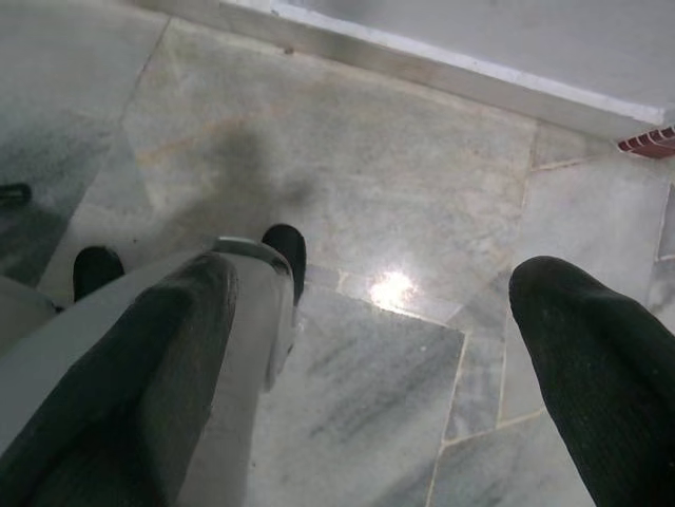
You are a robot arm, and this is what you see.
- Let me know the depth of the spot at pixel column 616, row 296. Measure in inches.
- 3.0 inches
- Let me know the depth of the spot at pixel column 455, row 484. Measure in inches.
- 25.7 inches
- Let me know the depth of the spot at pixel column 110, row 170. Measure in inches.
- 24.5 inches
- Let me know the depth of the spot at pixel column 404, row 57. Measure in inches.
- 21.3 inches
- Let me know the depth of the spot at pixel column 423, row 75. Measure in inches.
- 22.9 inches
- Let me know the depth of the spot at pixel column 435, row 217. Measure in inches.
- 25.3 inches
